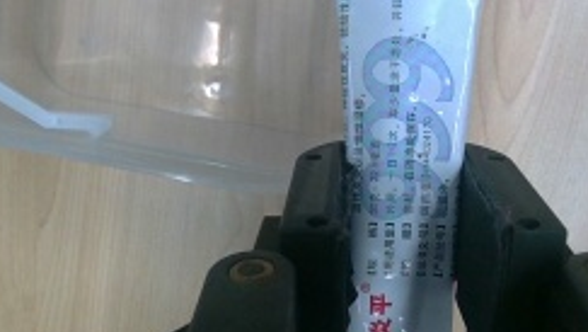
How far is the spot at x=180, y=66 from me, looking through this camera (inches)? Estimated at 10.7in.
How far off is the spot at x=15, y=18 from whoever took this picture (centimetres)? About 28.7cm.
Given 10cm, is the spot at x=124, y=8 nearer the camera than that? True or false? false
